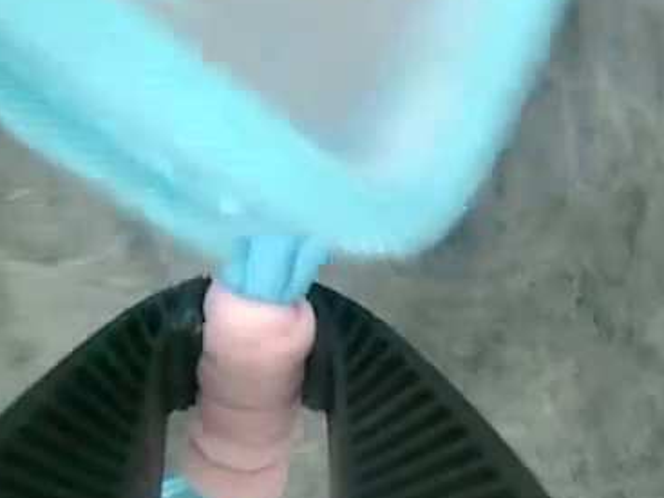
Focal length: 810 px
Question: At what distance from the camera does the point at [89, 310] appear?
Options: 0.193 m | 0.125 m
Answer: 0.193 m

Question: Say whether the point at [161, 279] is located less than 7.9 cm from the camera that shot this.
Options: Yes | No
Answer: No

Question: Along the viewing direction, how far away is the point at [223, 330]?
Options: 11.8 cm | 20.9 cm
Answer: 11.8 cm

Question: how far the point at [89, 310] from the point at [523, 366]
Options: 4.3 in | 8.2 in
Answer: 4.3 in

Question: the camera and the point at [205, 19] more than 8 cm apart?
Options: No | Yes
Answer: Yes

